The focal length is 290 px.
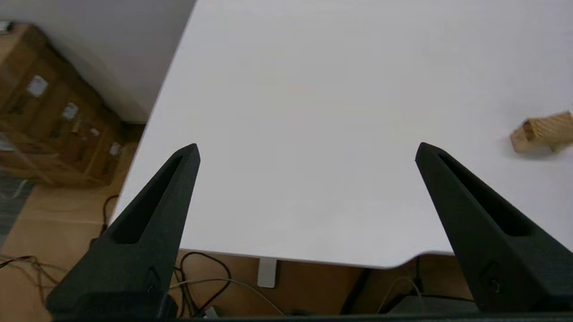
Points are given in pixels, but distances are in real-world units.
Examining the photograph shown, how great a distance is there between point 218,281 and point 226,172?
0.780 metres

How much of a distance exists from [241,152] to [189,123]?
112mm

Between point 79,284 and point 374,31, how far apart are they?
59.9cm

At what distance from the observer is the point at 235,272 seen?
3.535ft

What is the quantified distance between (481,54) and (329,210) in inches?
15.59

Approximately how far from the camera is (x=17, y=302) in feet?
3.654

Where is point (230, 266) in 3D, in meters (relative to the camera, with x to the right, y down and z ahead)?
(-0.227, 0.385, 1.089)

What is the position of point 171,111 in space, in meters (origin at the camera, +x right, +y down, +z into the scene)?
(-0.207, -0.093, 0.501)

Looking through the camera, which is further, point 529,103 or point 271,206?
point 529,103

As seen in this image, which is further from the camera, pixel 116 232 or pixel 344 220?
pixel 344 220

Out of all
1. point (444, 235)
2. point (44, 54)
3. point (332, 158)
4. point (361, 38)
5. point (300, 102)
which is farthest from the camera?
point (44, 54)

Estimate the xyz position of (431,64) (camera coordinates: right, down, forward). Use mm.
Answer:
(248, -176, 503)

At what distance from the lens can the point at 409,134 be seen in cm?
44.3

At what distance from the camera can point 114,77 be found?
1.042m

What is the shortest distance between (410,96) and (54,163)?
4.110ft

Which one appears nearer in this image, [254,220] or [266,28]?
[254,220]

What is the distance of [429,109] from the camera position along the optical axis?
46.1 centimetres

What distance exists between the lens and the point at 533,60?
1.604 ft

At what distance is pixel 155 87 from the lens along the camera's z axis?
1063 millimetres

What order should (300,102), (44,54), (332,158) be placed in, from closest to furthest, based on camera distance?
(332,158)
(300,102)
(44,54)

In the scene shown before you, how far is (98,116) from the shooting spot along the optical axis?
1.195 metres

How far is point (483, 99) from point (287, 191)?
35.0 cm

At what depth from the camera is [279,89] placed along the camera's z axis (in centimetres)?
50.5
